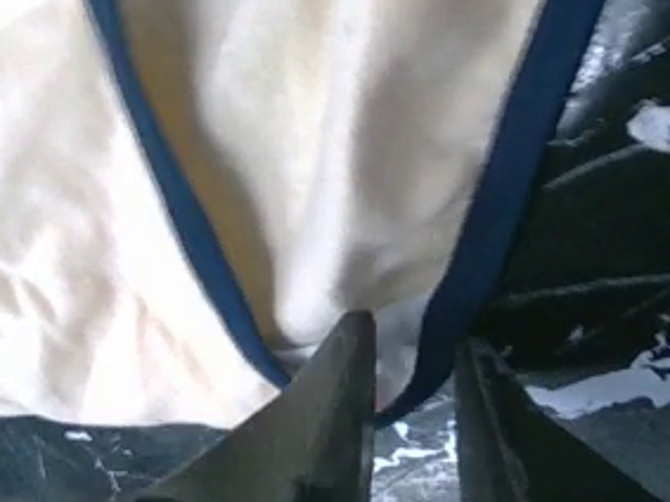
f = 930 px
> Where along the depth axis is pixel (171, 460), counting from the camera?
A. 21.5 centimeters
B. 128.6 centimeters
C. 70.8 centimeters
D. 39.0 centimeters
A
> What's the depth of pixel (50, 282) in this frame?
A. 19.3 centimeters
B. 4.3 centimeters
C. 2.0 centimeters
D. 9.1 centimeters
A
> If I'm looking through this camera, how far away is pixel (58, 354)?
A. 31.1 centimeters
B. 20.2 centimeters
B
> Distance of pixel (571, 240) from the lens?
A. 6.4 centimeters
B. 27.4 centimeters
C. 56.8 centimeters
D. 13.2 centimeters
D
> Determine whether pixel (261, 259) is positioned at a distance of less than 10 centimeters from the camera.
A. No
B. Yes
A
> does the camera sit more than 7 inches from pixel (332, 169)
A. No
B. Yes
A
